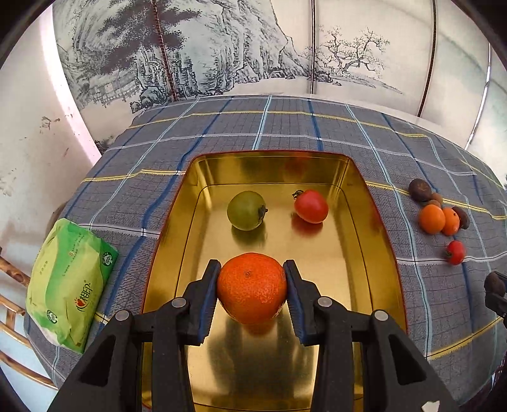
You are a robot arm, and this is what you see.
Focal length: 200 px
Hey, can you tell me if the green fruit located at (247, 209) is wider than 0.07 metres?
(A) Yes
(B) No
B
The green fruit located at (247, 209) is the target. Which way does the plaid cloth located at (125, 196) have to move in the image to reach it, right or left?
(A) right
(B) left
A
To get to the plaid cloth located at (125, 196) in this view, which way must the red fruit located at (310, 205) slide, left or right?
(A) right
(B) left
B
